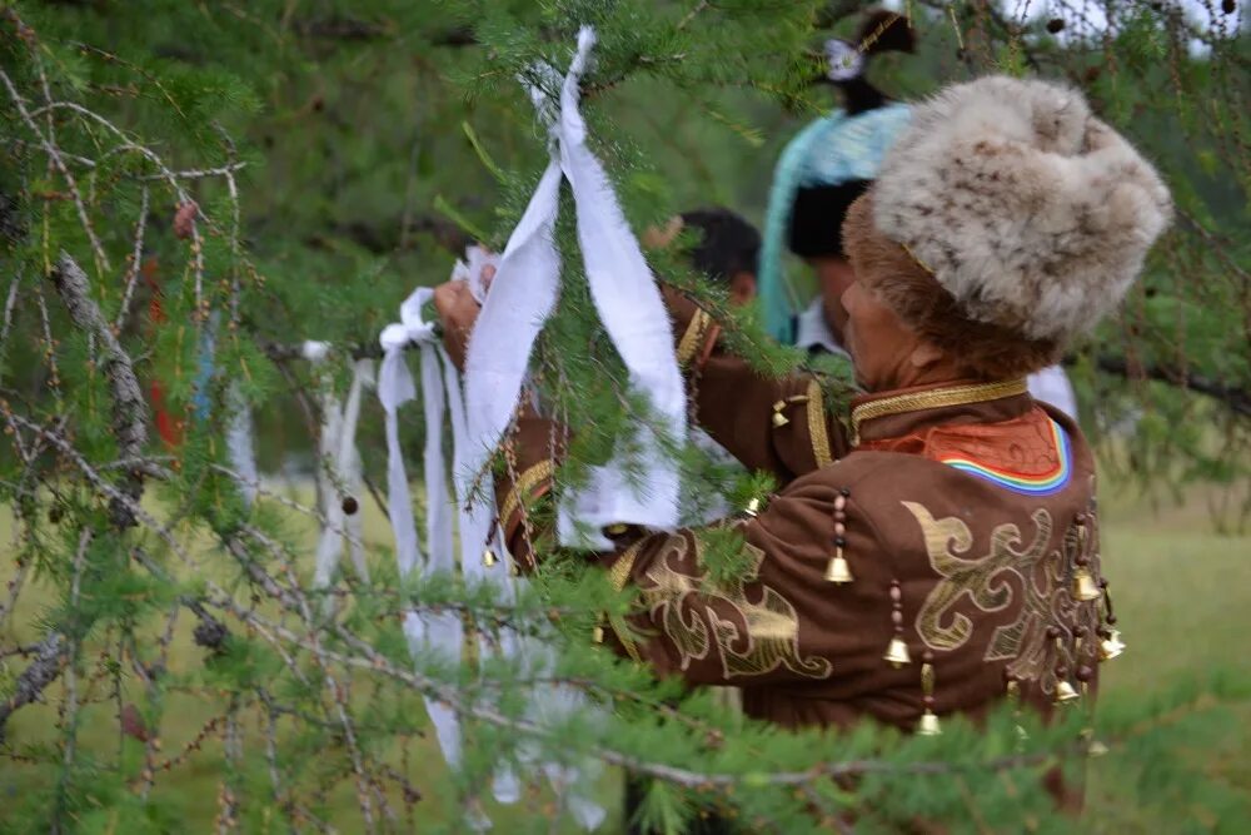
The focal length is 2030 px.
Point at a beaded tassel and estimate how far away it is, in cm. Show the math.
Location: (838, 558)
Opposite edges: (838, 583), (845, 487)
Apparent size = √((845 - 838)² + (583 - 487)²) = 96 px
Physical size ≈ 9.2 cm
Depth = focal length × physical size / apparent size = 2030 × 9.2 / 96 = 194.5 cm
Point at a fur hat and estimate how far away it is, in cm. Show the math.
Location: (1020, 204)
Opposite edges: (900, 137), (1137, 272)
Apparent size = √((1137 - 900)² + (272 - 137)²) = 273 px
Physical size ≈ 26.3 cm
Depth = focal length × physical size / apparent size = 2030 × 26.3 / 273 = 195.6 cm
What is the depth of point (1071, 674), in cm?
211.2
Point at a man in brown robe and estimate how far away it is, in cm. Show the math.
Location: (916, 458)
Opposite edges: (751, 714), (1091, 118)
Apparent size = √((1091 - 751)² + (714 - 118)²) = 686 px
Physical size ≈ 67.5 cm
Depth = focal length × physical size / apparent size = 2030 × 67.5 / 686 = 199.7 cm
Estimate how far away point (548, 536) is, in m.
2.034
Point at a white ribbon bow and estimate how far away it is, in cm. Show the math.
Location: (438, 503)
Opposite edges: (413, 293), (478, 829)
Apparent size = √((478 - 413)² + (829 - 293)²) = 540 px
Physical size ≈ 65.0 cm
Depth = focal length × physical size / apparent size = 2030 × 65.0 / 540 = 244.4 cm
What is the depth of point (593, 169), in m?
1.990
